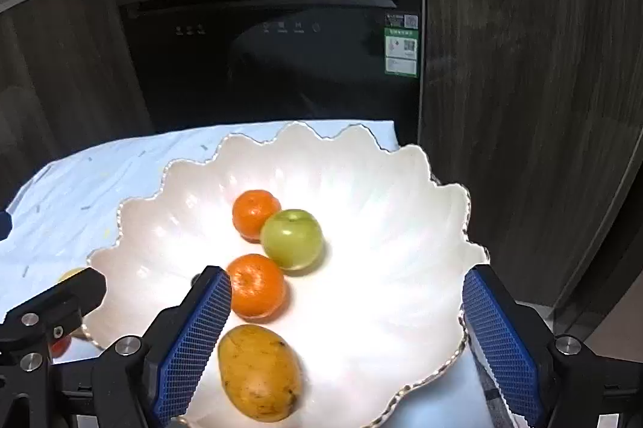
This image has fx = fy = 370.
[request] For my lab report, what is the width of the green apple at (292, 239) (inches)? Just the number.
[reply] 1.8
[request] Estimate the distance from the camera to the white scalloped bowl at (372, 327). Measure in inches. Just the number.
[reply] 9.5
